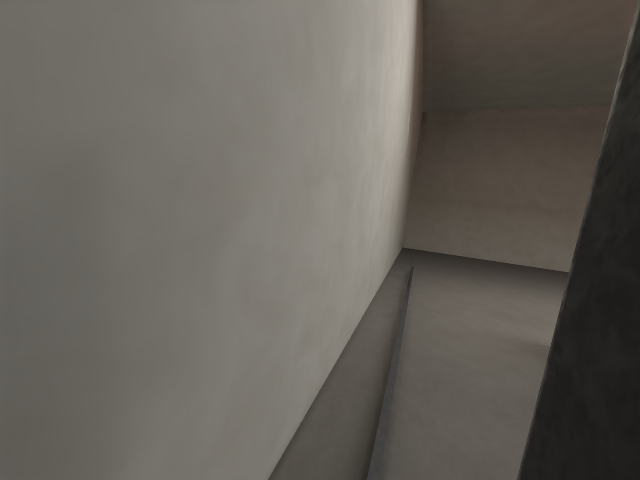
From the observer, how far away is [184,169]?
540 mm

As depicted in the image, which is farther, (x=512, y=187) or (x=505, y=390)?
(x=512, y=187)

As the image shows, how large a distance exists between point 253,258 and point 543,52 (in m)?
7.16

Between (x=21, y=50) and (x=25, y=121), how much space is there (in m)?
0.08

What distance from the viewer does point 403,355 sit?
229.0 centimetres

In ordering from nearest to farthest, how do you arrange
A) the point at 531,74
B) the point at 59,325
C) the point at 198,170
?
the point at 59,325, the point at 198,170, the point at 531,74

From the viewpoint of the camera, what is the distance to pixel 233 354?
0.79 m

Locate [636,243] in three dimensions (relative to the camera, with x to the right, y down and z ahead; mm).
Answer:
(337, 4, 268)

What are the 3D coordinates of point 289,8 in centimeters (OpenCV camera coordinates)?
(-9.7, -73.8, 80.0)

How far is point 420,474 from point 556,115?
9737mm

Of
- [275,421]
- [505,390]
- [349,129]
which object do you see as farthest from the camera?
[505,390]

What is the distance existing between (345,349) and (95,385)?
2.09 metres

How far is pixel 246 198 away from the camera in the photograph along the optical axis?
742 mm

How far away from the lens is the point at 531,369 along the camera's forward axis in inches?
89.39

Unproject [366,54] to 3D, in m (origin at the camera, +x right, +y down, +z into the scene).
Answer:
(0.302, -1.206, 1.632)

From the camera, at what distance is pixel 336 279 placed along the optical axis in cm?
175.0

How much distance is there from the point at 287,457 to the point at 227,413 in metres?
0.74

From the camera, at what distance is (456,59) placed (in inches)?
211.67

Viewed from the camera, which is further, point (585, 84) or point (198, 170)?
point (585, 84)

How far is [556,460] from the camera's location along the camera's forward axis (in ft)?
1.11

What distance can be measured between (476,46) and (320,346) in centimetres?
633.0

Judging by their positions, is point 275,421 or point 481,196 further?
point 481,196

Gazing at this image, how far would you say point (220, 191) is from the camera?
0.64 m
